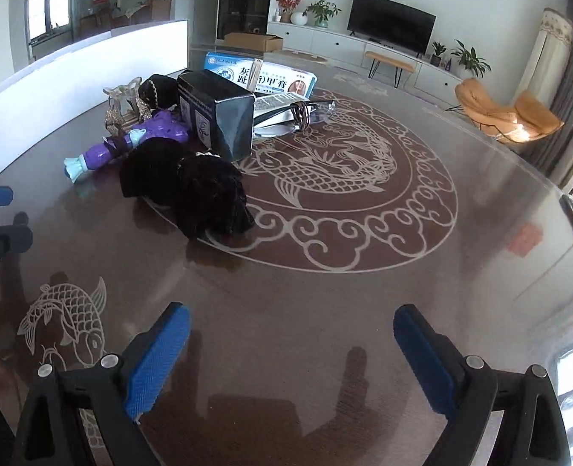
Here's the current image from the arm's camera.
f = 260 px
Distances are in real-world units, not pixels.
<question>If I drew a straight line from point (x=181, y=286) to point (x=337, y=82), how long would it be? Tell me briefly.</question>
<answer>0.437 metres</answer>
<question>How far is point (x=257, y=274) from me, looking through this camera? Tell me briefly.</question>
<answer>I'd say 0.149 metres.</answer>
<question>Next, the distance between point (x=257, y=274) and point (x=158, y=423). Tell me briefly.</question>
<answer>It comes to 0.099 metres.</answer>
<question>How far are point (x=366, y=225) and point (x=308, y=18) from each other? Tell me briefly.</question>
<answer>It's about 3.171 metres.</answer>
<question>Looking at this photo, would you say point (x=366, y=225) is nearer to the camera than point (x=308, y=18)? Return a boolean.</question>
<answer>true</answer>
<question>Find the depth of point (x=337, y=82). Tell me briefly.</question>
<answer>It's 0.414 metres away.</answer>
